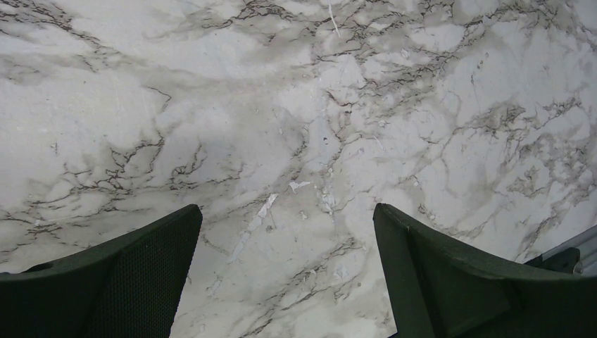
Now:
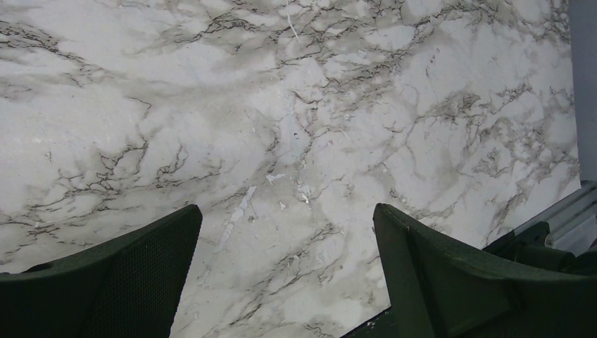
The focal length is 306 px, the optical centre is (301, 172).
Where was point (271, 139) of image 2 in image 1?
[298, 143]
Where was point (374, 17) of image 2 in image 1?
[422, 14]
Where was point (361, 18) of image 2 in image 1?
[408, 14]
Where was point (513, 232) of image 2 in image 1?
[541, 257]
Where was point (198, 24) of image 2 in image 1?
[230, 9]
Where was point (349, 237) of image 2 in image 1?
[371, 253]
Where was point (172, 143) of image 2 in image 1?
[190, 141]
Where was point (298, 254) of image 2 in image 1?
[316, 269]
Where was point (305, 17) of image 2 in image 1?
[348, 8]
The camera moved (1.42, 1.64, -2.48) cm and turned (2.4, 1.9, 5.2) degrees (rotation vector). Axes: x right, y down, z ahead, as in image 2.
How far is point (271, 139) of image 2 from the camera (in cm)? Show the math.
Match in image 1: (298, 143)
Lens distortion: small
Without the rotation = (298, 143) rotated by (-2.4, -1.9, -5.2) degrees = (286, 157)
Disparity in y = 157 - 139 = 18 px
Pixels from centre = 157 - 172 = -15 px
Depth = (focal length * move down - pixels from centre * move ahead) / disparity = (306 * 1.64 - (-15) * (-2.48)) / 18 = (501.84 - 37.2) / 18 = 464.64 / 18 = 25.8 cm
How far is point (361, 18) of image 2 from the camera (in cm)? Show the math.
Match in image 1: (408, 14)
Lens distortion: small
Without the rotation = (408, 14) rotated by (-2.4, -1.9, -5.2) degrees = (381, 23)
Disparity in x = 381 - 361 = 20 px
Pixels from centre = 381 - 301 = 80 px
Depth = (focal length * move right - pixels from centre * move ahead) / disparity = (306 * 1.42 - 80 * (-2.48)) / 20 = (434.52 - (-198.4)) / 20 = 632.92 / 20 = 31.6 cm
